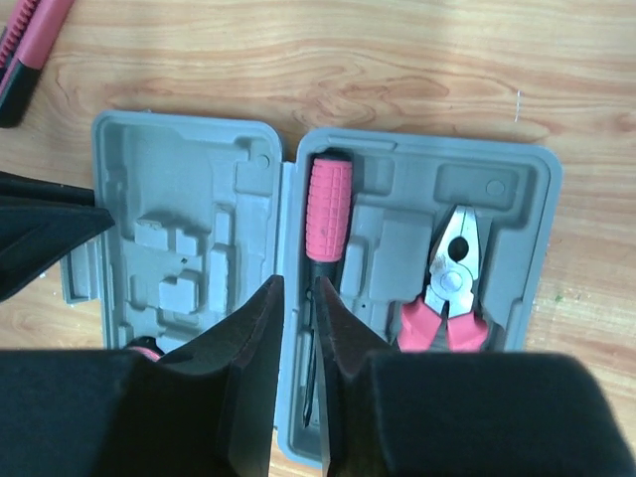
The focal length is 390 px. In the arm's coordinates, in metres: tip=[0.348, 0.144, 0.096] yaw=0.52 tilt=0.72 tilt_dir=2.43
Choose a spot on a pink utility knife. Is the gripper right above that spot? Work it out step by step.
Pink utility knife: pixel (36, 20)
Where the gripper would land: (333, 252)
Gap right in the image ≈ -0.192 m
Gap up in the image ≈ 0.132 m
Image right, in the arm's axes = (cos(yaw), sin(yaw)) = (cos(0.52), sin(0.52)) = (0.868, 0.497)
Image up, in the arm's axes = (-sin(yaw), cos(yaw)) = (-0.497, 0.868)
Move = gap right × image right + gap up × image up = -0.192 × (0.868, 0.497) + 0.132 × (-0.497, 0.868) = (-0.232, 0.019) m
Goal = tip + move = (0.348, 0.144) + (-0.232, 0.019) = (0.116, 0.163) m
Distance to move = √((-0.232)² + 0.019²) = 0.233 m
Lined up (within 0.02 m)? 0.233 ≥ 0.02, so no
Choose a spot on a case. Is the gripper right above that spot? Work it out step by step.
Case: pixel (202, 194)
Where the gripper would land: (333, 252)
Gap right in the image ≈ -0.087 m
Gap up in the image ≈ 0.027 m
Image right, in the arm's axes = (cos(yaw), sin(yaw)) = (cos(0.52), sin(0.52)) = (0.868, 0.497)
Image up, in the arm's axes = (-sin(yaw), cos(yaw)) = (-0.497, 0.868)
Move = gap right × image right + gap up × image up = -0.087 × (0.868, 0.497) + 0.027 × (-0.497, 0.868) = (-0.089, -0.020) m
Goal = tip + move = (0.348, 0.144) + (-0.089, -0.020) = (0.259, 0.124) m
Distance to move = √((-0.089)² + (-0.020)²) = 0.091 m
Lined up (within 0.02 m)? 0.091 ≥ 0.02, so no
